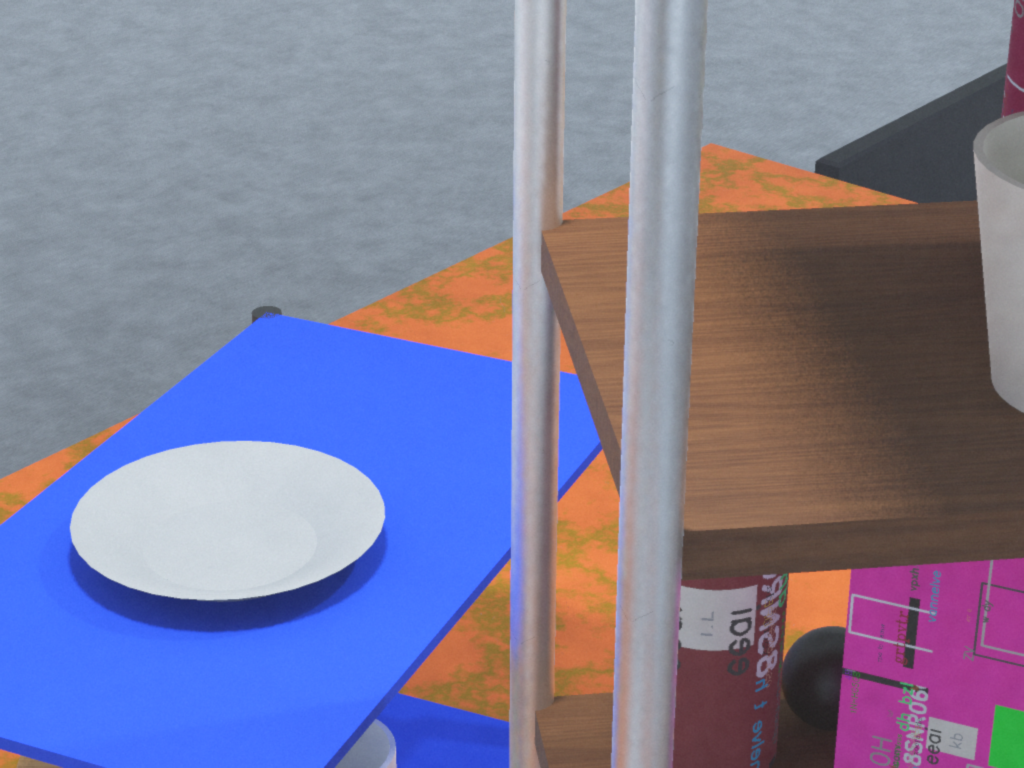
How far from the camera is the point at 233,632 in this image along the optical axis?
1.00m

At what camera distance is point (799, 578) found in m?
1.50

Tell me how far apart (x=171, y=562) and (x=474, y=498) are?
0.497ft

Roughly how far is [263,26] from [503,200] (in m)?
1.13

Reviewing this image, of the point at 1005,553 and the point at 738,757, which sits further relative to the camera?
the point at 738,757

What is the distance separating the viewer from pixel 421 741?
52.21 inches

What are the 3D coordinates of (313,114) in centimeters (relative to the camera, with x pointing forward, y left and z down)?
(464.6, 39.9, -54.2)

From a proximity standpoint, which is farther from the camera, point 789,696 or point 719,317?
point 789,696

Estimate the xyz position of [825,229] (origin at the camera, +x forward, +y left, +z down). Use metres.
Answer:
(0.866, -0.118, -0.058)

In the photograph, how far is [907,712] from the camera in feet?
2.72

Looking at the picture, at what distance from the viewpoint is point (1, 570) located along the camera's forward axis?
1045 mm

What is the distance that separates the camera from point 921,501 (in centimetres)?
68.5

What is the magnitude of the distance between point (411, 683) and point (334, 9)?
157.87 inches

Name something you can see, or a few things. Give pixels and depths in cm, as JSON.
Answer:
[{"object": "plate", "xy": [227, 520], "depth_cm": 107.8}]

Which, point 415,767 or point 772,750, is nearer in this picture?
point 772,750

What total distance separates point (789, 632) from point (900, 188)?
1366 millimetres

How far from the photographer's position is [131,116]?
182.26 inches

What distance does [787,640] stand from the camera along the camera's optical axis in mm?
1433
